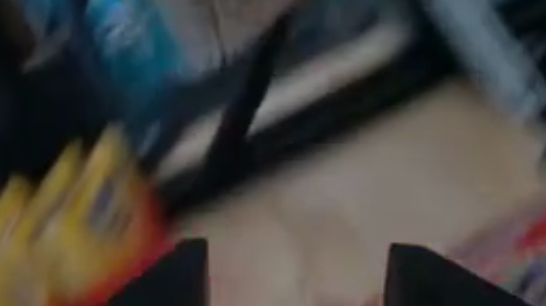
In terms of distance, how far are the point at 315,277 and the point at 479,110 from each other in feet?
0.657

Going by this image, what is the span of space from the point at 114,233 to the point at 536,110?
0.320 metres

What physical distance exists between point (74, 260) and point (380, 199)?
8.74 inches

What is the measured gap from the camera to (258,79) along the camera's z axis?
569 mm

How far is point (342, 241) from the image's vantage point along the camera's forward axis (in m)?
0.486

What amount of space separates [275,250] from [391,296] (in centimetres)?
41.5

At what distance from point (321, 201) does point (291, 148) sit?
85 mm

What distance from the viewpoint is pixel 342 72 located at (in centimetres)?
69.0

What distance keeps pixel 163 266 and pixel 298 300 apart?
37.2 cm

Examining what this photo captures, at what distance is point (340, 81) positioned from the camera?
67.3cm

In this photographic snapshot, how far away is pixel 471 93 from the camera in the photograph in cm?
58.0

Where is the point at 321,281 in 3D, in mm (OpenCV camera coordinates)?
(32, 86, 459)

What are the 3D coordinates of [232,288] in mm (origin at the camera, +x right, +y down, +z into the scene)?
(-30, 98, 496)

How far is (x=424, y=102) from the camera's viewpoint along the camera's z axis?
60.4 cm

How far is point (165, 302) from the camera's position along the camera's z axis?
79 millimetres

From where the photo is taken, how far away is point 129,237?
1.518ft

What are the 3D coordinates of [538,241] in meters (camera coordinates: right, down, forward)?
(0.095, 0.032, 0.249)

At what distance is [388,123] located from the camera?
1.969ft
